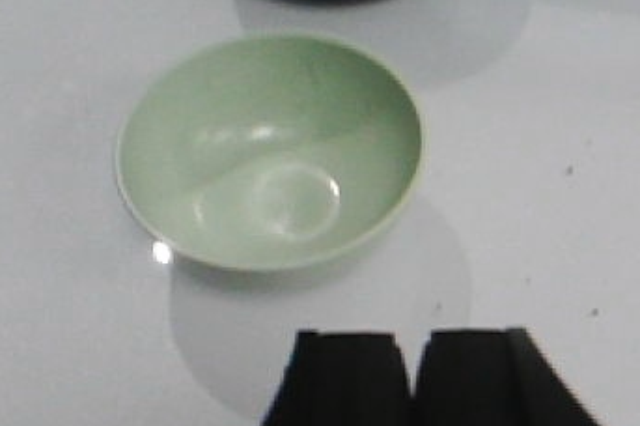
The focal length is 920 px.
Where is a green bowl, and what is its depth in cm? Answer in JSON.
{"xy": [271, 154], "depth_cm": 47.1}
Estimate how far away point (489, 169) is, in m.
0.465
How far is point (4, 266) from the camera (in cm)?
42.5
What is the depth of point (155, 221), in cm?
42.0
